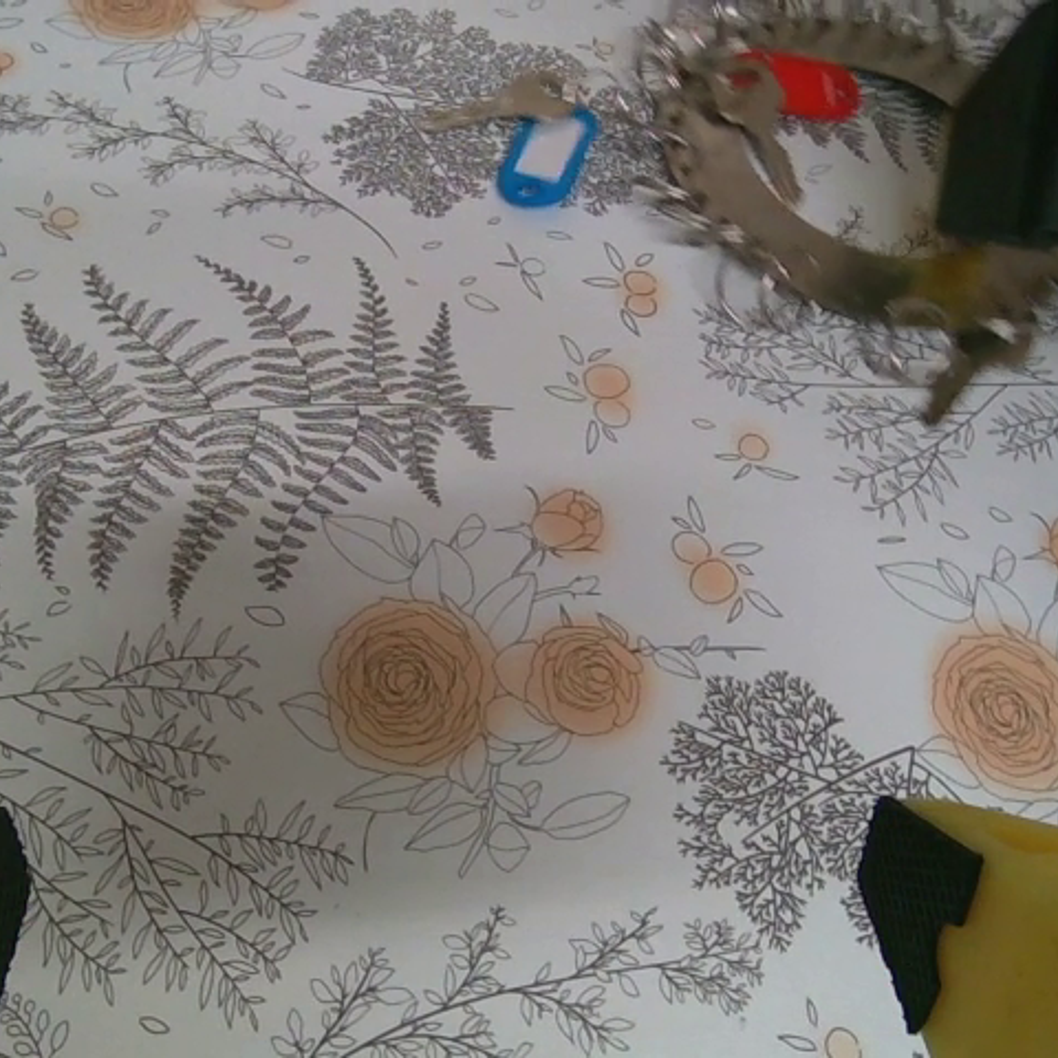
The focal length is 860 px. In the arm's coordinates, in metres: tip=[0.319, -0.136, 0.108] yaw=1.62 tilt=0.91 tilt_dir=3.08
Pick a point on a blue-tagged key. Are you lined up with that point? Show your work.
Blue-tagged key: pixel (547, 155)
Where the gripper would land, going straight down: (380, 891)
Offset right in the picture ≈ 0.049 m
Offset up in the picture ≈ 0.210 m
Picture right, in the arm's axes = (cos(yaw), sin(yaw)) = (cos(1.62), sin(1.62)) = (-0.049, 0.999)
Picture up, in the arm's axes = (-sin(yaw), cos(yaw)) = (-0.999, -0.049)
Move = offset right × picture right + offset up × picture up = 0.049 × (-0.049, 0.999) + 0.210 × (-0.999, -0.049) = (-0.212, 0.039) m
Goal = tip + move = (0.319, -0.136) + (-0.212, 0.039) = (0.107, -0.097) m
Length of the move = √((-0.212)² + 0.039²) = 0.216 m
Lined up (within 0.02 m)? 0.216 ≥ 0.02, so no
